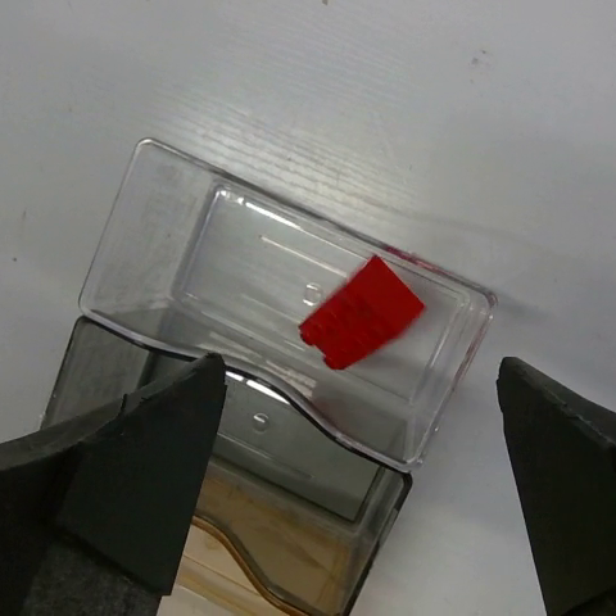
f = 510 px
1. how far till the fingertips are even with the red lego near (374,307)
69 mm
